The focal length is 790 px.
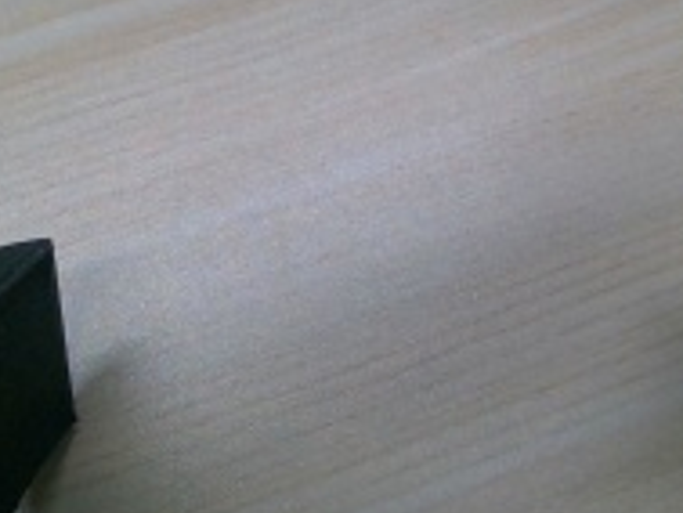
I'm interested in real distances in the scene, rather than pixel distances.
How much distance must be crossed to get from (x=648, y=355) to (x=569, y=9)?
72 mm

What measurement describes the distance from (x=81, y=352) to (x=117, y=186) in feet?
0.098

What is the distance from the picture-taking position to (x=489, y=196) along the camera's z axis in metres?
0.134

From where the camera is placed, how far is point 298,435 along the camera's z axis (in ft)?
0.382

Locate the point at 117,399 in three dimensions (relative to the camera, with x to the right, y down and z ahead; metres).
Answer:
(-0.034, 0.021, 0.119)

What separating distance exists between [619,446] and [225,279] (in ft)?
0.214

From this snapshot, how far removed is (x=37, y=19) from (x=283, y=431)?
0.306 ft

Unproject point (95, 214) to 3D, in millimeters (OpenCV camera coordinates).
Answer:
(-41, -7, 132)

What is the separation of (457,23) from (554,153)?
34 mm

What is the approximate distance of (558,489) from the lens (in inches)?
4.41

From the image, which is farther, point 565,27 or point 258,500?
point 565,27

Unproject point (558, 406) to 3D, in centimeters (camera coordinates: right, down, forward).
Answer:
(3.2, 2.2, 11.7)

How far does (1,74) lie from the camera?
0.472 ft

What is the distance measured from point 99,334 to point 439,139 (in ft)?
0.218

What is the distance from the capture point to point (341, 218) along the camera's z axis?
13.3cm

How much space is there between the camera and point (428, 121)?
141 mm

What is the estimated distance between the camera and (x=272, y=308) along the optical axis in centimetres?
12.5

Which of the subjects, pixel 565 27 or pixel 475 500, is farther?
pixel 565 27

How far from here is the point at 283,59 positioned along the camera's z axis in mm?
148

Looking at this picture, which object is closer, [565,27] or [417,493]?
[417,493]

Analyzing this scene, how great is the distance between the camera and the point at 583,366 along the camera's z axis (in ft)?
0.392
